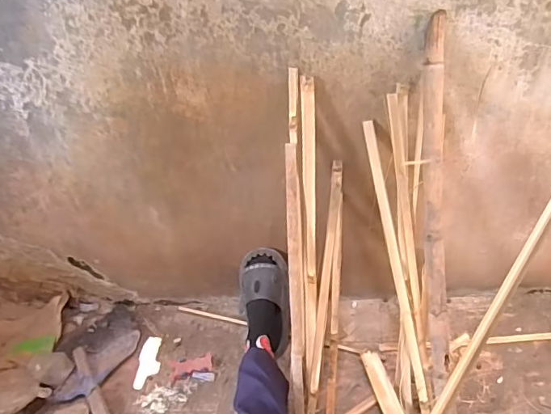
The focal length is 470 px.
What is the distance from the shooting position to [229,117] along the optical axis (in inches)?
41.20

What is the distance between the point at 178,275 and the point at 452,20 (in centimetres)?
94.2

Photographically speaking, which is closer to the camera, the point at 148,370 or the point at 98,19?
the point at 98,19

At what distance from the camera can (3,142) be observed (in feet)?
3.80

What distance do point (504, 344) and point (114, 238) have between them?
104.1 centimetres

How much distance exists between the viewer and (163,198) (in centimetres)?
119.9

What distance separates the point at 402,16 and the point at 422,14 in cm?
3.8

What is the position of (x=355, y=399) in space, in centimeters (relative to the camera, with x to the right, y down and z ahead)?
(19.5, 46.5, 108.3)

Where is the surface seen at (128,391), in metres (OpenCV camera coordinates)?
(-0.353, 0.463, 1.220)

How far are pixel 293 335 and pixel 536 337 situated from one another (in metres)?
0.64

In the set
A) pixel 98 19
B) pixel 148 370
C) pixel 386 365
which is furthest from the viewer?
pixel 148 370

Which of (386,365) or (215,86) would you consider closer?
(215,86)

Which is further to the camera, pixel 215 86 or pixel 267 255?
pixel 267 255

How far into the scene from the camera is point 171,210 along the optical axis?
3.989 ft

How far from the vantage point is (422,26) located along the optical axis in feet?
2.89

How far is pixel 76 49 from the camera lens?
3.294 feet

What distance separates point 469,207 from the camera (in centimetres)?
108.5

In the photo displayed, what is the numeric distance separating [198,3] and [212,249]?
0.60m

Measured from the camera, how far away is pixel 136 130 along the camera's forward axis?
109.7 cm

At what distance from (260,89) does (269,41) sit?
0.10 meters

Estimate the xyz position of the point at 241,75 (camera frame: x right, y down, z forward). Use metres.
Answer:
(-0.055, -0.257, 0.981)

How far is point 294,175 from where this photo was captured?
39.30 inches

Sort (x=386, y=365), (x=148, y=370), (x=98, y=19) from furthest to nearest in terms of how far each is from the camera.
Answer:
1. (x=148, y=370)
2. (x=386, y=365)
3. (x=98, y=19)
